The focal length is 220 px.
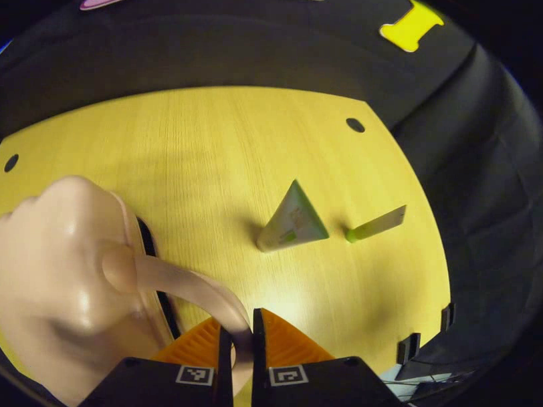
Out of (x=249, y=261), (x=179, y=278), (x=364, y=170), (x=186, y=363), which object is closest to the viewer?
(x=186, y=363)

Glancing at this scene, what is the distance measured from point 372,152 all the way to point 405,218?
165mm

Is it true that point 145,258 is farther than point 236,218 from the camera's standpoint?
No

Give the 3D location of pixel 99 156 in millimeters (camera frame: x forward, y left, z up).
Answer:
(261, 277, 94)

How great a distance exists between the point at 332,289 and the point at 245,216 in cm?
17.4

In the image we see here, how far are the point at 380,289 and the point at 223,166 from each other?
1.117 ft

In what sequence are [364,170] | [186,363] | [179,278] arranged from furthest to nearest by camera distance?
[364,170]
[179,278]
[186,363]

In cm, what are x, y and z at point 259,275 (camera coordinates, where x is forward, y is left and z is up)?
(25.8, 1.4, -10.4)

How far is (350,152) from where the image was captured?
0.389m

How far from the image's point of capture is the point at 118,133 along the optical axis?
0.285 m

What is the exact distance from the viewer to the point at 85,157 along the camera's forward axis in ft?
0.832

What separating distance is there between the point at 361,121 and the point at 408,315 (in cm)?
47.4

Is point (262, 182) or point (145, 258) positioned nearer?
point (145, 258)

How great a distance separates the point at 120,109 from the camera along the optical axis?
0.303 metres

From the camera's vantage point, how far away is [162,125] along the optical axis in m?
0.311

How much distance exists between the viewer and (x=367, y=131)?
43.2cm

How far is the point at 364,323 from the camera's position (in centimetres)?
26.6

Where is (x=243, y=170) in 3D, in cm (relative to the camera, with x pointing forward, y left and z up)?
(31.5, 4.2, 5.7)

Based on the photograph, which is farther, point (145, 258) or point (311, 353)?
point (145, 258)

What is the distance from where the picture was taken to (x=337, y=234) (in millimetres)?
314

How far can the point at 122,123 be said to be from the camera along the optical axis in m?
0.294

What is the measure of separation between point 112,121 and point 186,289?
1.268 feet

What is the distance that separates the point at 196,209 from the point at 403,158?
0.478m
